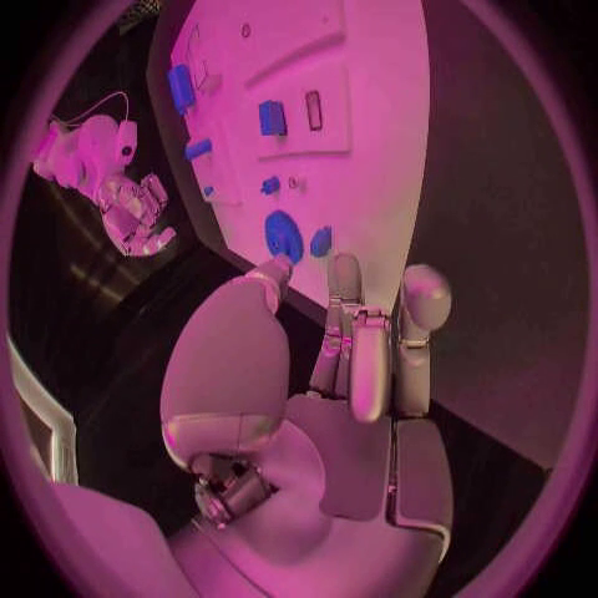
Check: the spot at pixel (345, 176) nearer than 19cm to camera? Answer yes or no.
yes
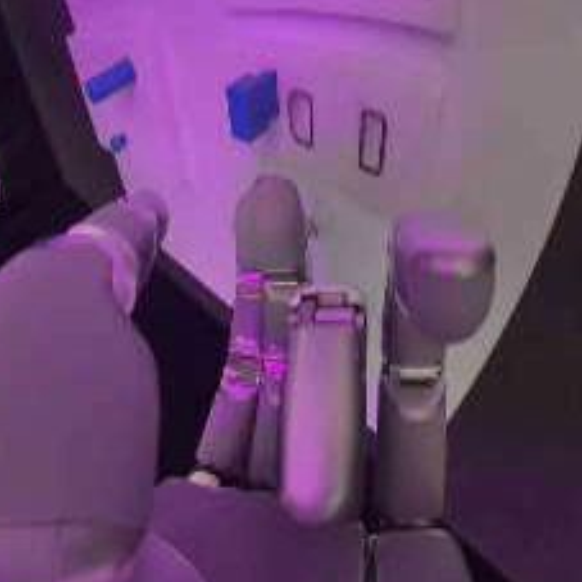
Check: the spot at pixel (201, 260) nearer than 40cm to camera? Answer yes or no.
yes
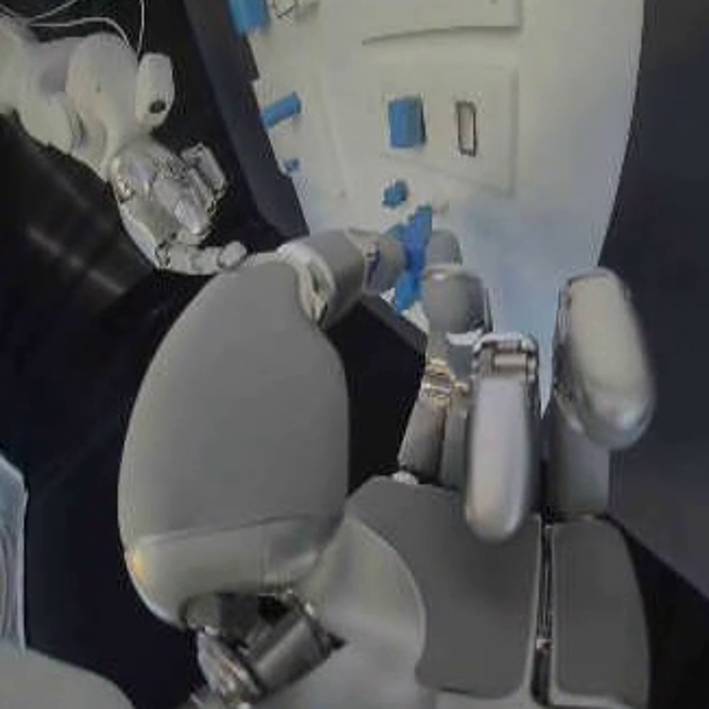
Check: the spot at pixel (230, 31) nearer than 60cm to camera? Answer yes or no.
yes
